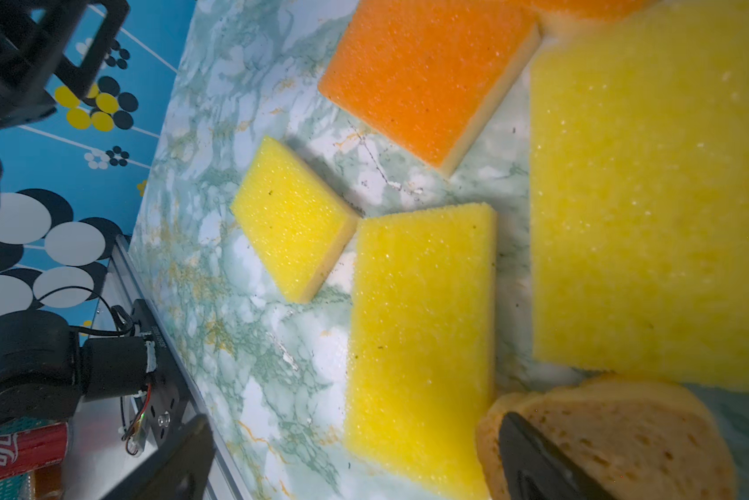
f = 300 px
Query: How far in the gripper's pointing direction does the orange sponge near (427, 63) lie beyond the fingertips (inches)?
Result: 5 inches
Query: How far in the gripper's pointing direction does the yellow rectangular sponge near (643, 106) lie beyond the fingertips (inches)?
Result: 2 inches
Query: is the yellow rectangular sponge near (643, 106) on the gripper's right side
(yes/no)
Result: yes
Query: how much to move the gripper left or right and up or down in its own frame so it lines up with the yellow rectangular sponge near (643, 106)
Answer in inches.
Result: 4 inches to the right; 3 inches up
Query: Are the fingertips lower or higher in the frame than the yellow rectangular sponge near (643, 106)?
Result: lower
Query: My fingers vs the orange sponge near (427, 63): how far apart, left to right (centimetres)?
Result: 4 centimetres to the right
